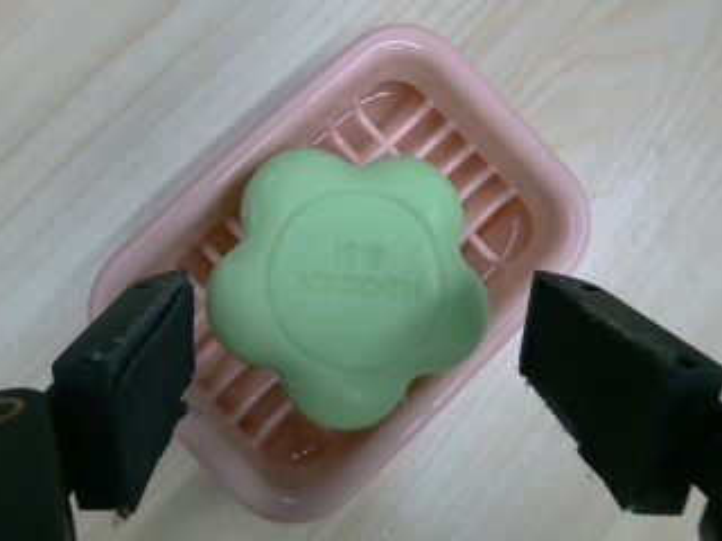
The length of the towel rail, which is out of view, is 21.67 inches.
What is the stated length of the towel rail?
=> 21.67 inches.
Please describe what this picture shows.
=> The picture shows a green flower-shaped bar of soap resting in a pink slatted dish on a pale wood-grain surface, with dark gripper fingers at either side.
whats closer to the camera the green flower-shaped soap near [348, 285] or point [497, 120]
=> The green flower-shaped soap near [348, 285]
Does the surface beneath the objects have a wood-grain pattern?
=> Yes, the surface has a visible wood-grain pattern.
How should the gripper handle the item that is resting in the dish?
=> It should grasp the item gently by opposite sides and lift it straight up, avoiding excessive pressure that could dent it or make it slip.
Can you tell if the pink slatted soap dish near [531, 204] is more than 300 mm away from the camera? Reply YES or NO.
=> NO
